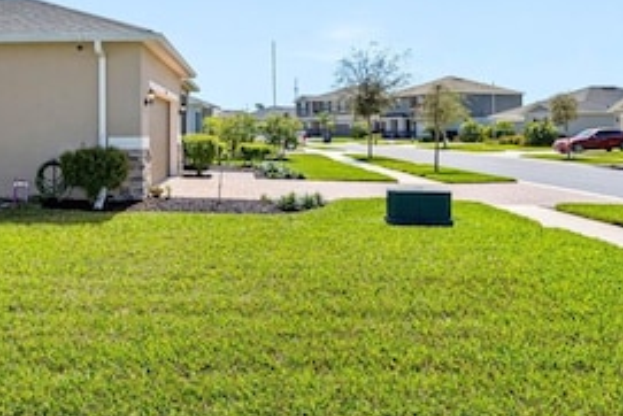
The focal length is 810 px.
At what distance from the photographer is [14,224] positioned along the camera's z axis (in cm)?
1201

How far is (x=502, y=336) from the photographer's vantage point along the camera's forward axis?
6367 millimetres

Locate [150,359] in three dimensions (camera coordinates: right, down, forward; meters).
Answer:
(-1.09, 1.01, 5.49)

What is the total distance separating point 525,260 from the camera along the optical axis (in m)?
9.82

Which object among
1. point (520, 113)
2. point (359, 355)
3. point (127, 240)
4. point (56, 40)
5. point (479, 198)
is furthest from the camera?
point (520, 113)

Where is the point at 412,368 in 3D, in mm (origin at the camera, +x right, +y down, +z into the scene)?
(644, 1036, 5502)

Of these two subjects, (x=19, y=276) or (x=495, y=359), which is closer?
(x=495, y=359)

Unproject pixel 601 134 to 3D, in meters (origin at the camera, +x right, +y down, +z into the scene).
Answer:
(17.30, -4.54, 50.53)

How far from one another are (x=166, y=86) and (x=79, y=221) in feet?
30.6

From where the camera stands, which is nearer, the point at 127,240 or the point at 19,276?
the point at 19,276

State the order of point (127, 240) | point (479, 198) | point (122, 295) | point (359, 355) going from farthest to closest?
point (479, 198) > point (127, 240) > point (122, 295) > point (359, 355)

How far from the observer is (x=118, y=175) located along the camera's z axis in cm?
1444

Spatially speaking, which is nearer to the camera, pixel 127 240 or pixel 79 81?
pixel 127 240

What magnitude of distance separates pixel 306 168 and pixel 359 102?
1129cm

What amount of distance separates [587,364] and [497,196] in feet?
46.1

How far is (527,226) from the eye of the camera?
43.3 ft

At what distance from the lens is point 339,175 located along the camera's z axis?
25.2 m

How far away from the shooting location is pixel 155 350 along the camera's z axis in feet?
18.7

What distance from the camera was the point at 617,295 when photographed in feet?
26.4

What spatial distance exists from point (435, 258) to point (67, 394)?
581cm

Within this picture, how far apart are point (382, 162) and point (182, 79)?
519 inches

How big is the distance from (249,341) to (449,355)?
4.61 ft

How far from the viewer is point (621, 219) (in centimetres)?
1464
